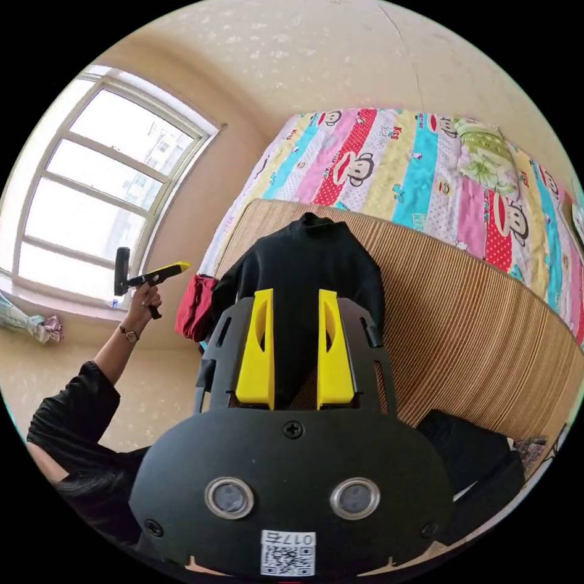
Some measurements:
For pixel (306,155) versus pixel (360,161), closer to the camera is pixel (360,161).
Between pixel (360,161) and pixel (304,171), the distance is 30.8 cm.
Checking pixel (167,262) against pixel (423,200), the one with less depth is pixel (423,200).
From where the picture was taken, pixel (300,163) is about 84.8 cm away.
